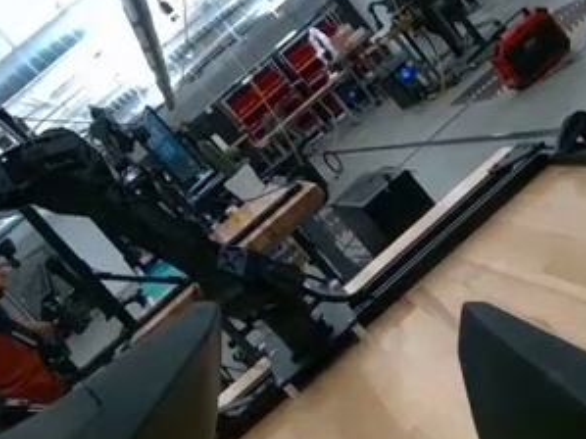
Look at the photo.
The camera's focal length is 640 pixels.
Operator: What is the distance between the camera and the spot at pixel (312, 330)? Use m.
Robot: 0.77
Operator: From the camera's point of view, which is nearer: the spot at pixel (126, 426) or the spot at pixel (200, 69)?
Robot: spot at pixel (126, 426)
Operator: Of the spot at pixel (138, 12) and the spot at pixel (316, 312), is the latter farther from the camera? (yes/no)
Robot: No.
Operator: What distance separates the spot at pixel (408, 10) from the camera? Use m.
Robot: 5.31
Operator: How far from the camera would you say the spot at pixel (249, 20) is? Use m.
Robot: 5.27
